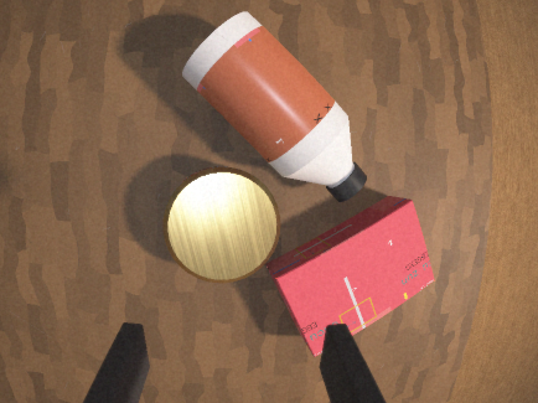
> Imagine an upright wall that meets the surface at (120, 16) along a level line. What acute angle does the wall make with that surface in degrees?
90
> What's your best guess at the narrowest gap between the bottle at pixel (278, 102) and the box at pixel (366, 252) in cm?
3
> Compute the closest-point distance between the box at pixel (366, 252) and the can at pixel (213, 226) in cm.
1
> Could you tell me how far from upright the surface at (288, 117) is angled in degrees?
73
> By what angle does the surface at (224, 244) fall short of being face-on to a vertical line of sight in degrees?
0
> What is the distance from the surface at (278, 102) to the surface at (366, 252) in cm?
13
